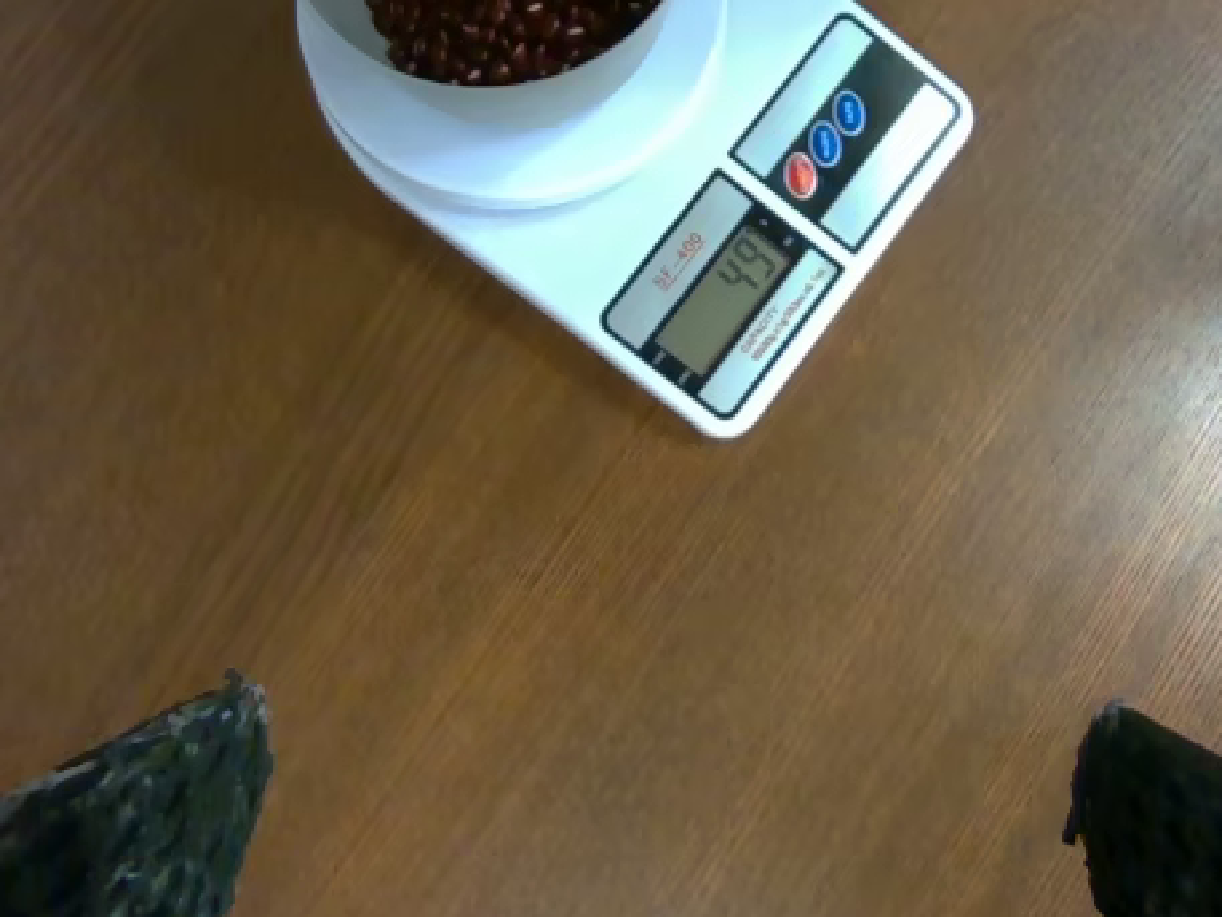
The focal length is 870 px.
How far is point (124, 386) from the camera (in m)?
0.309
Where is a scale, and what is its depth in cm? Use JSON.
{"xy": [688, 212], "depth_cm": 29.5}
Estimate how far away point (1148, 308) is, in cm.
31.3
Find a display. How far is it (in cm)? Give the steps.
Pixel: (752, 263)
Edges: (679, 357), (769, 241)
Size in pixels = √((769 − 679)² + (357 − 241)²) = 147 px
Actual size ≈ 5.1 cm
Depth = focal length × actual size ÷ size in pixels = 870 × 5.1 ÷ 147 = 30.2 cm
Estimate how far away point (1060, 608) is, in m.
0.299
